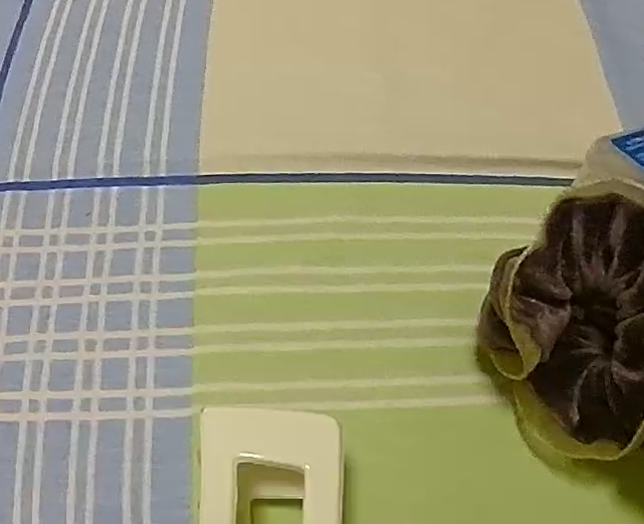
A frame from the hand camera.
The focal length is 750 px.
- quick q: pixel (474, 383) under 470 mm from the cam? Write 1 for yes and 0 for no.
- 1
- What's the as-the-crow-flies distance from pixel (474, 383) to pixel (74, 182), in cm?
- approx 13.4 cm
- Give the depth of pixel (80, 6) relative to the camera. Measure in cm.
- 26.4 cm.
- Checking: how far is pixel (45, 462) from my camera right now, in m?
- 0.180 m, roughly.
